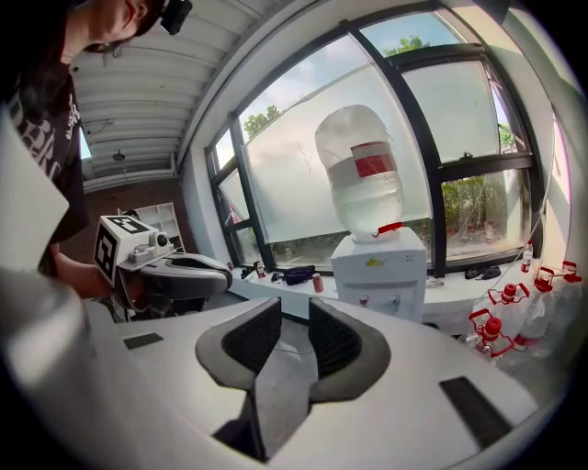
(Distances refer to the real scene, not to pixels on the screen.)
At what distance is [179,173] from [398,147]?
3700 mm

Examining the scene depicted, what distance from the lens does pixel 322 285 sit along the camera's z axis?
1.063 metres

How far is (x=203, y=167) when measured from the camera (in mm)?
2036

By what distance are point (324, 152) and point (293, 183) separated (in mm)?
867

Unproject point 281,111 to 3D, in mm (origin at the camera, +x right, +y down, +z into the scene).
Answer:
(-130, -1224, 1151)

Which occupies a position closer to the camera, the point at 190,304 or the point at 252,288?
the point at 190,304

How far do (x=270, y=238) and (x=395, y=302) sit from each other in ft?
4.821

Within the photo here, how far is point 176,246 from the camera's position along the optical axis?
227.6 cm

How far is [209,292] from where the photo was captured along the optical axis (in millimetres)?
140

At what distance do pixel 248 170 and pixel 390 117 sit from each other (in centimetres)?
154.4

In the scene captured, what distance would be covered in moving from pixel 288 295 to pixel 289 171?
1.165m

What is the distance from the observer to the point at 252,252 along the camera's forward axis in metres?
2.023

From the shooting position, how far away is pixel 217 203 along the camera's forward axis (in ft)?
7.179

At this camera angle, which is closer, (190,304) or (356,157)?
(190,304)

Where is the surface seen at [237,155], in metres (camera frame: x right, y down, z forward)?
(-0.723, -0.974, 1.572)

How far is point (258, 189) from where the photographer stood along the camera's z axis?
63.21 inches

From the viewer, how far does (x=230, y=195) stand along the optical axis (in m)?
2.002

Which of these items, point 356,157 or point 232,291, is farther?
point 232,291

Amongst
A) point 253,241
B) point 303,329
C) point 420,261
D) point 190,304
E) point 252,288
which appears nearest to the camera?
point 190,304

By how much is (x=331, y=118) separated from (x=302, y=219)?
3.220 ft

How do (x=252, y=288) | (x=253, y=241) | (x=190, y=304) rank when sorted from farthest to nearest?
(x=253, y=241) → (x=252, y=288) → (x=190, y=304)

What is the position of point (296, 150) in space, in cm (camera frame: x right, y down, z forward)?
(1.8, -76.2, 118.5)

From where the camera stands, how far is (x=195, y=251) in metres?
2.611
